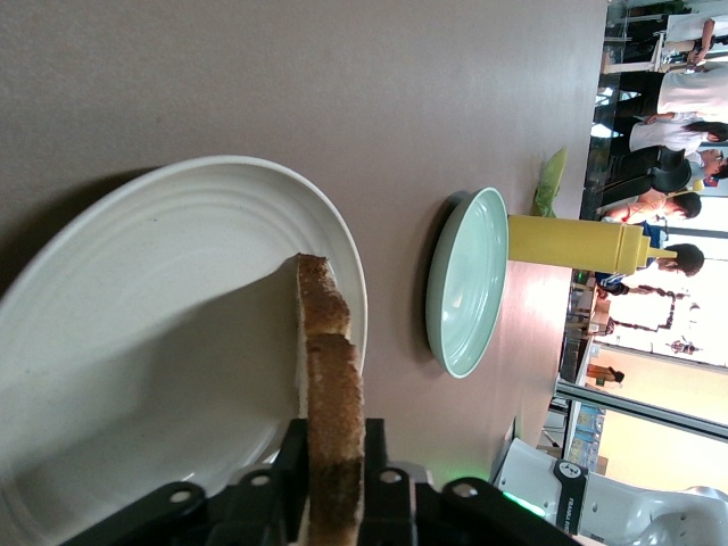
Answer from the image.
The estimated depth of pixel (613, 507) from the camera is 0.754 m.
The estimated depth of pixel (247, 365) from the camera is 0.223 m.
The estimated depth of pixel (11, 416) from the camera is 0.137 m.
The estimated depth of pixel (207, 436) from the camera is 0.205 m.
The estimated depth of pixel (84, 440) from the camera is 0.157 m.
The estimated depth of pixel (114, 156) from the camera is 0.161 m.
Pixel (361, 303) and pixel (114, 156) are 0.166 m apart.
